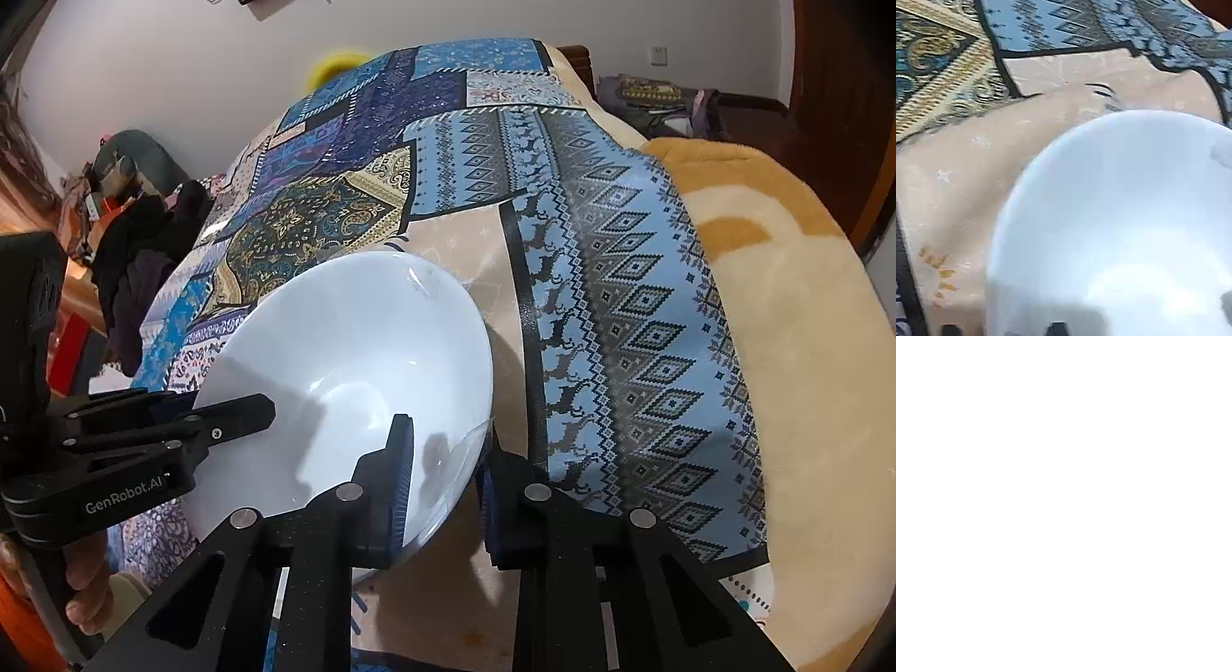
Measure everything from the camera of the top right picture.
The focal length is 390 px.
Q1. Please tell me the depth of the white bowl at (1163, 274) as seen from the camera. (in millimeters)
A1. 154 mm

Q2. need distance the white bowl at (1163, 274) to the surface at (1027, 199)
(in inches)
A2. 3.0 in

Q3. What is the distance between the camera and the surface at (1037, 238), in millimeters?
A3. 117 mm

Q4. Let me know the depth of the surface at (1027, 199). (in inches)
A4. 4.4 in

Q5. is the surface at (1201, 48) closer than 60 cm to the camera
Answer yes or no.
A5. yes

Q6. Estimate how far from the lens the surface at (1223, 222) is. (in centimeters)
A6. 15.8 cm

